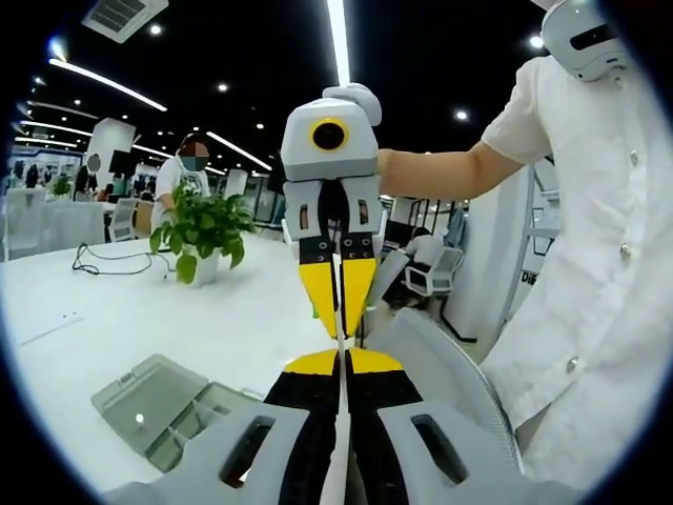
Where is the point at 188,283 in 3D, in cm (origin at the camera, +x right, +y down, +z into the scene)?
(-44.6, 9.4, 53.1)

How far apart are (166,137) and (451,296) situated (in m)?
6.66

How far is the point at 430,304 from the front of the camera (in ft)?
8.70

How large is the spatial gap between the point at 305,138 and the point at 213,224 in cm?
52.0

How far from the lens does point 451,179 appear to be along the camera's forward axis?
0.956ft

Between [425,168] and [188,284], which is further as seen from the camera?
[188,284]

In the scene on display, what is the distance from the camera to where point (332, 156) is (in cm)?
15.5

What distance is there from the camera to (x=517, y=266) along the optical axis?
41.09 inches

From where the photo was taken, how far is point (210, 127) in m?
3.83

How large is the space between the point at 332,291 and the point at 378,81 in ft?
10.29

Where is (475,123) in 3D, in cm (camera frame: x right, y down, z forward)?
(201.5, -191.3, 245.8)

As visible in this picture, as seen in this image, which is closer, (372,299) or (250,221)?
(250,221)

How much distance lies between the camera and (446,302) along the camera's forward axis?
250.7 cm

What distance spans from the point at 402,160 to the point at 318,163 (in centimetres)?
16.3

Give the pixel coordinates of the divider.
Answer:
[337,463]

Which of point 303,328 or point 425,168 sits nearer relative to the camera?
point 425,168

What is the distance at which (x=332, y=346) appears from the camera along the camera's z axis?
18.09 inches

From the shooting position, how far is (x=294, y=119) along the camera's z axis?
0.429 ft
